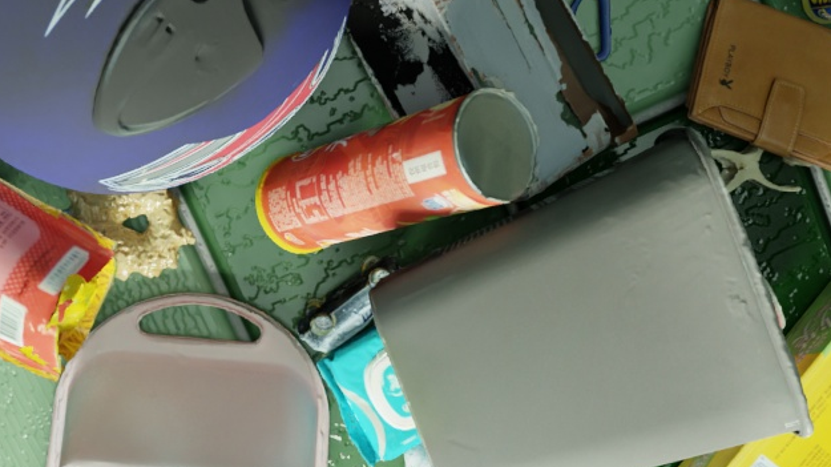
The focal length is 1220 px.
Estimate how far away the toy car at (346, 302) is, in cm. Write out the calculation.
Edges: (301, 342), (395, 270)
True span across the line of sight ≈ 8.7 cm
Span in pixels = √((395 − 301)² + (342 − 270)²) = 118 px
Depth = focal length × true span ÷ span in pixels = 1220 × 8.7 ÷ 118 = 89.9 cm
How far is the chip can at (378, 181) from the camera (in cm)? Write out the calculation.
Edges: (262, 227), (535, 131)
True span across the line of sight ≈ 18.8 cm
Span in pixels = √((535 − 262)² + (227 − 131)²) = 289 px
Depth = focal length × true span ÷ span in pixels = 1220 × 18.8 ÷ 289 = 79.4 cm
